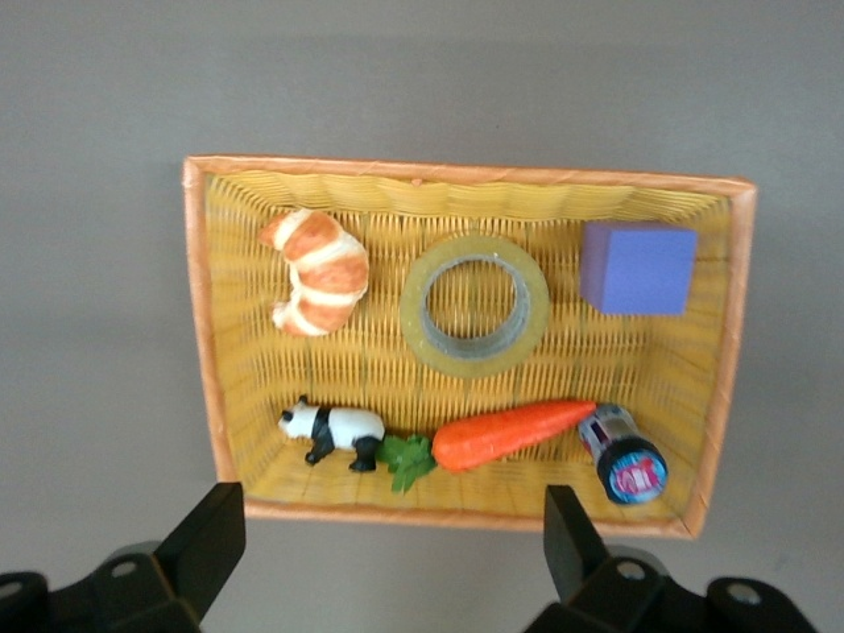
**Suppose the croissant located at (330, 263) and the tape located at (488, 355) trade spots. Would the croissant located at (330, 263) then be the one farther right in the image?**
yes

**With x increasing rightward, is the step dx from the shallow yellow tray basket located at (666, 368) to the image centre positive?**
no

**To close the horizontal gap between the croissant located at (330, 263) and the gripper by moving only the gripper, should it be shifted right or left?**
left

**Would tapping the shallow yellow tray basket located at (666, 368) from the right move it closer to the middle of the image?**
yes

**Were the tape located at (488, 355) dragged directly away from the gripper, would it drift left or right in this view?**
right

